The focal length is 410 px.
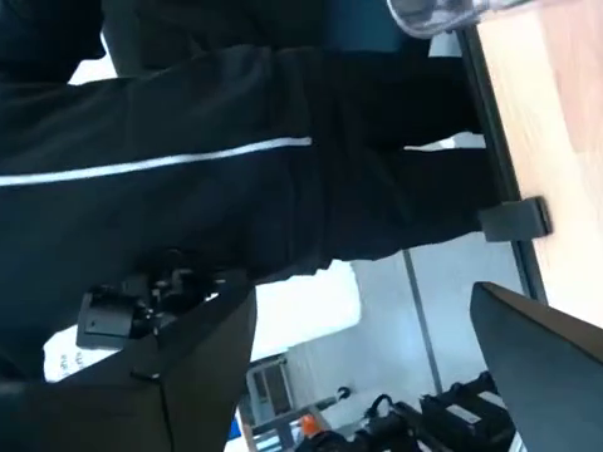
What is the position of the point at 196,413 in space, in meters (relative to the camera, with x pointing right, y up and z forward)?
(-0.018, -0.032, 0.070)

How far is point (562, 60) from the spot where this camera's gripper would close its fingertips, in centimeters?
19.1

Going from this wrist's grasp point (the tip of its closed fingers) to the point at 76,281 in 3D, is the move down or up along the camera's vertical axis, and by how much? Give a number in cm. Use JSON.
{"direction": "down", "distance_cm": 3.3}

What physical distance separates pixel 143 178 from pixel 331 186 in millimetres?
203

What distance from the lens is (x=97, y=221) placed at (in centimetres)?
39.2

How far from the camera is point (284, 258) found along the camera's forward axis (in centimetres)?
46.7

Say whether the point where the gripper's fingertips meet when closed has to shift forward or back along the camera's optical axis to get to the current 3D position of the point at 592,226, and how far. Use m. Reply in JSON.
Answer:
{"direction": "forward", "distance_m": 0.106}

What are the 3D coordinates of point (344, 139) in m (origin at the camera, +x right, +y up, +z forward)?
(0.054, 0.106, 0.498)

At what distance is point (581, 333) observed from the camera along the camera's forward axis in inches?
2.80

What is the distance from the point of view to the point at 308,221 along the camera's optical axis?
1.539ft

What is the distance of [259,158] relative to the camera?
445mm

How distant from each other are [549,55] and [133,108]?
373 mm

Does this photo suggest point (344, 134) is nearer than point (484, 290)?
No

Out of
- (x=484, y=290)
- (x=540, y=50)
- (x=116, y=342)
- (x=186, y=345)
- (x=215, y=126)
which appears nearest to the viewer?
(x=186, y=345)

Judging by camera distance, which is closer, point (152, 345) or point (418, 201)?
point (152, 345)

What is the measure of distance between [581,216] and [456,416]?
284 mm

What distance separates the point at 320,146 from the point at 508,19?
0.26 meters

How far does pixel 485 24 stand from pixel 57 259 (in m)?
0.40

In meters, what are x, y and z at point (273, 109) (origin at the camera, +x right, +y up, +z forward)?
(-0.032, 0.132, 0.465)

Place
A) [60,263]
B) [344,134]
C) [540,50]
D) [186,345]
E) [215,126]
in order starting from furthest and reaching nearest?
[344,134], [215,126], [60,263], [540,50], [186,345]

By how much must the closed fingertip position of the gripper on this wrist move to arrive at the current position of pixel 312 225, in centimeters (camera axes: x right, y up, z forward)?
(-0.3, 2.0, 36.3)

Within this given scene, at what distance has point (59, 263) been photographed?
382mm

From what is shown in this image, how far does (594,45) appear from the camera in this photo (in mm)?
190

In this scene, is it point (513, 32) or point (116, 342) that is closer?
point (513, 32)

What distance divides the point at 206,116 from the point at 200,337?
0.39 metres

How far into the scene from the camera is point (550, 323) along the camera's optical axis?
2.98 inches

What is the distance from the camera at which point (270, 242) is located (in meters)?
0.46
